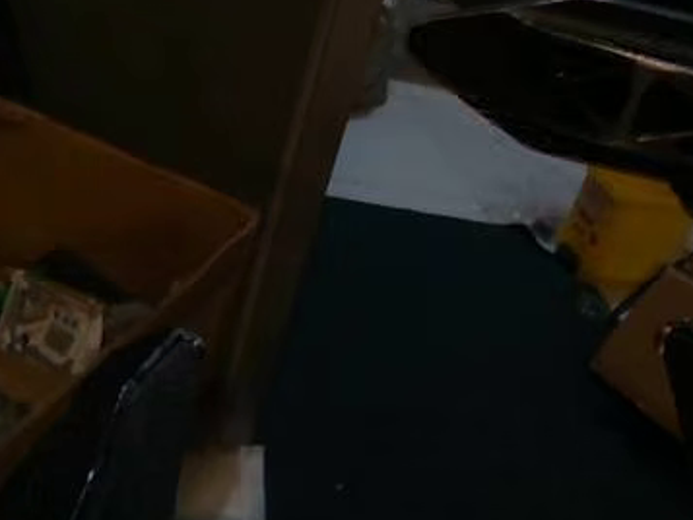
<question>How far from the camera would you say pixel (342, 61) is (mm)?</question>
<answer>817 millimetres.</answer>
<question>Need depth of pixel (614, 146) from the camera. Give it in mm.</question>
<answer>132 millimetres.</answer>
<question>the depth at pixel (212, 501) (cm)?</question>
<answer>104.0 centimetres.</answer>
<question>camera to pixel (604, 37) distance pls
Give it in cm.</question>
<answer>11.9 centimetres.</answer>
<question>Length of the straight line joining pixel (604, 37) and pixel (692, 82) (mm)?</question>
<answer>15 millimetres.</answer>
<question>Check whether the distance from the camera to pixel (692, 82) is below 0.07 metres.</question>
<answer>No.</answer>
